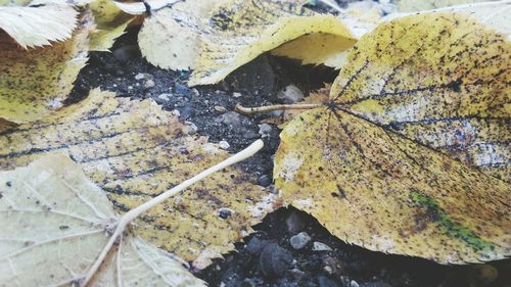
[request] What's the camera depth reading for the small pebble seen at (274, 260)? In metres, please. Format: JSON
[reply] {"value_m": 0.174}
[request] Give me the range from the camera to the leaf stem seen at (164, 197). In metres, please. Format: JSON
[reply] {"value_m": 0.173}
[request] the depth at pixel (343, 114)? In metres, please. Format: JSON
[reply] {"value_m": 0.195}
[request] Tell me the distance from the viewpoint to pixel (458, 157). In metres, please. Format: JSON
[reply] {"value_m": 0.183}
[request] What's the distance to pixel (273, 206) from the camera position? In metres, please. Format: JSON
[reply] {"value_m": 0.183}
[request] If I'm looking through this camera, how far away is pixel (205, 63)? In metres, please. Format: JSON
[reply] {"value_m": 0.230}
